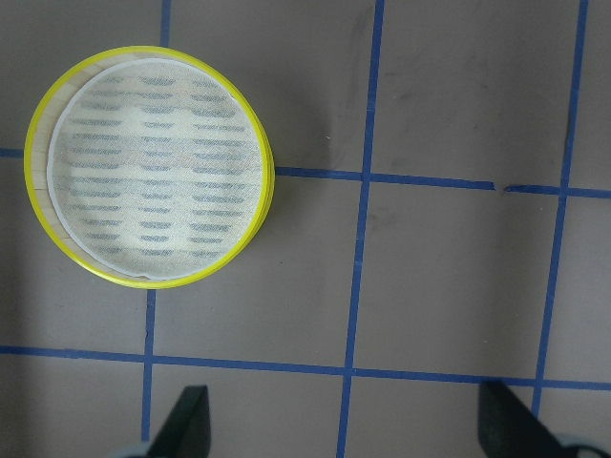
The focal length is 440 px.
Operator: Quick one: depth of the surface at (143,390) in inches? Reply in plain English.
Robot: The estimated depth of the surface at (143,390) from the camera is 21.3 inches.
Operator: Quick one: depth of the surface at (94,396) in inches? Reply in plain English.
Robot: The estimated depth of the surface at (94,396) from the camera is 21.3 inches.
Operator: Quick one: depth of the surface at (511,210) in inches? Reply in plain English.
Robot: The estimated depth of the surface at (511,210) from the camera is 20.7 inches.
